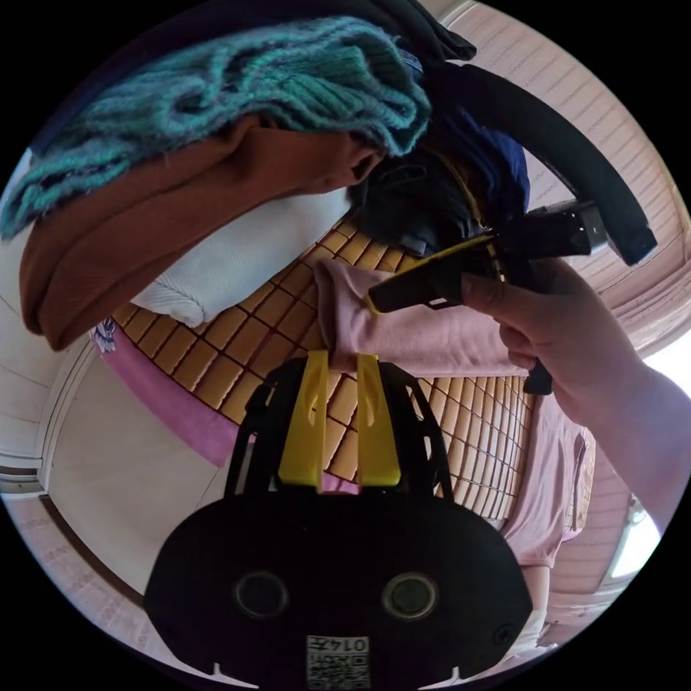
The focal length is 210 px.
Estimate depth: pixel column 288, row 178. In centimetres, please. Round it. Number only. 8
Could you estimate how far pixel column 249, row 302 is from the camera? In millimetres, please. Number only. 182
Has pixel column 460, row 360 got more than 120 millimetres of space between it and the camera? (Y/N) Y
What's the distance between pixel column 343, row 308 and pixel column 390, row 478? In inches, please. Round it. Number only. 7
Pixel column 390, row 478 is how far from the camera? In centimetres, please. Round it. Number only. 6
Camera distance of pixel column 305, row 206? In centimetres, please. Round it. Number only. 16
